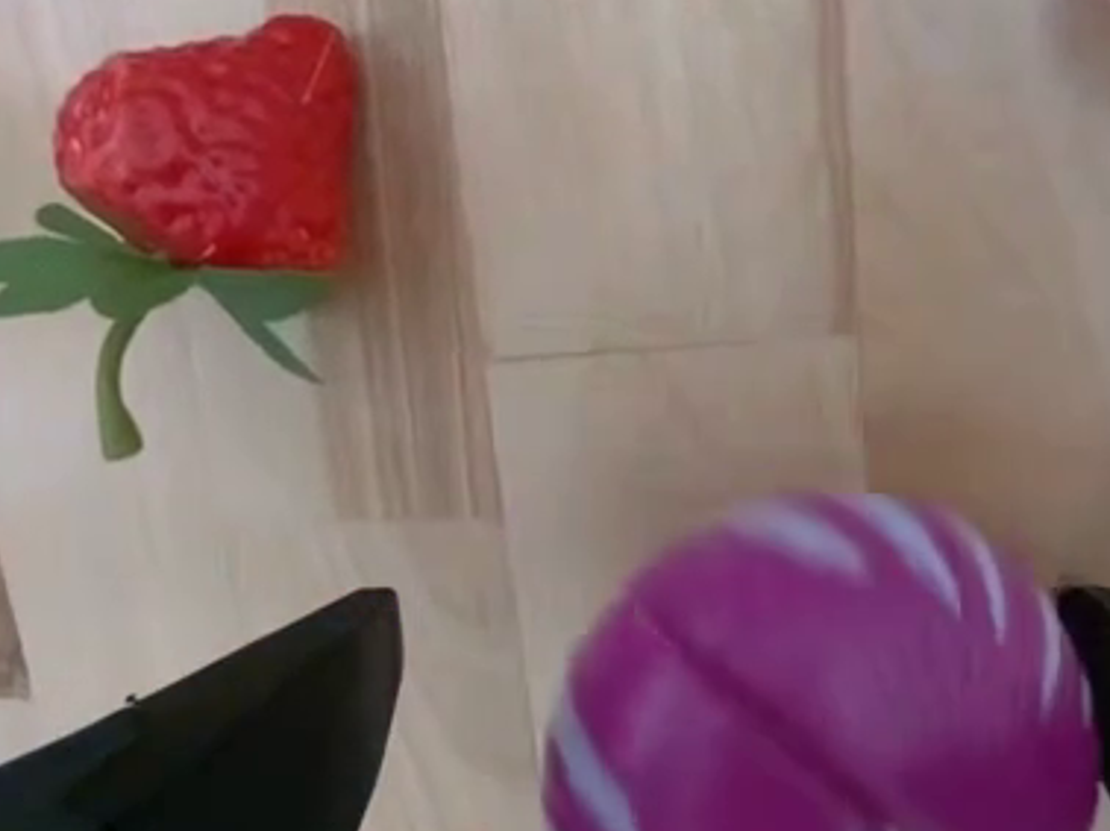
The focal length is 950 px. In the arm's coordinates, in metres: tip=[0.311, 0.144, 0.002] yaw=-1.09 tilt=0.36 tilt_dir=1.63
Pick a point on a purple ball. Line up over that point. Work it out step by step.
Purple ball: at (826, 747)
Where the gripper would land: (729, 624)
Error right in the picture ≈ 0.015 m
Error up in the picture ≈ 0.002 m
Picture right, in the arm's axes = (cos(yaw), sin(yaw)) = (cos(-1.09), sin(-1.09)) = (0.462, -0.887)
Picture up, in the arm's axes = (-sin(yaw), cos(yaw)) = (0.887, 0.462)
Move = error right × picture right + error up × picture up = 0.015 × (0.462, -0.887) + 0.002 × (0.887, 0.462) = (0.009, -0.012) m
Goal = tip + move = (0.311, 0.144) + (0.009, -0.012) = (0.320, 0.132) m
Distance to move = √(0.009² + (-0.012)²) = 0.015 m
Lined up before the move (within 0.02 m)? 0.015 < 0.02, so yes
